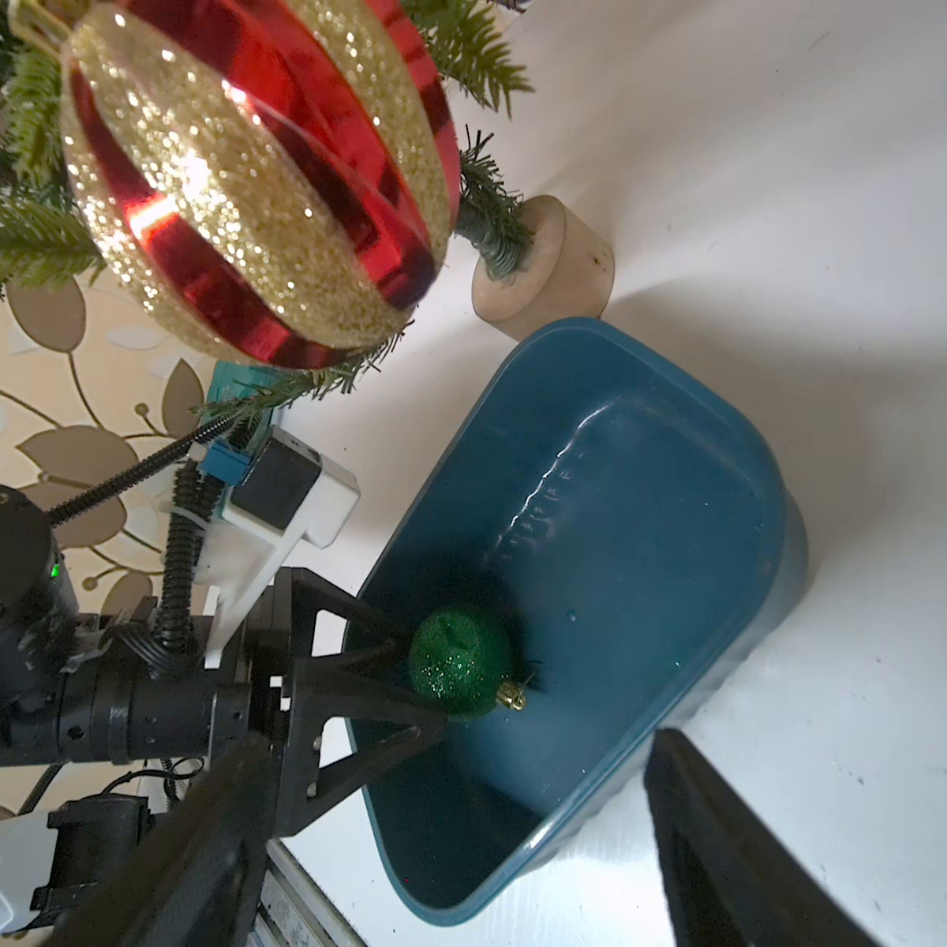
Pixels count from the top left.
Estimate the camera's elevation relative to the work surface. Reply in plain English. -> The camera is at 0.243 m.
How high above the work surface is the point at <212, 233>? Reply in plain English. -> It's 0.227 m up.
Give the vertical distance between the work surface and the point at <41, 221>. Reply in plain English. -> Its height is 0.252 m.
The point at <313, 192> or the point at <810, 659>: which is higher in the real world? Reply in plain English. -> The point at <313, 192> is higher.
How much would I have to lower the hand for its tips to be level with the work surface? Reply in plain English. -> I'd estimate 0.171 m.
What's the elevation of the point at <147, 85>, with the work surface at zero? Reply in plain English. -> Its height is 0.241 m.
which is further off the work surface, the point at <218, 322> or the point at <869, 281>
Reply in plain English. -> It's the point at <218, 322>.
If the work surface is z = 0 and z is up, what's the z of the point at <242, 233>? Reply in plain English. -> It's 0.223 m up.
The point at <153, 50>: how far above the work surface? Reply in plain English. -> Its height is 0.242 m.
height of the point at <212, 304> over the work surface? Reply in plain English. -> Its height is 0.222 m.
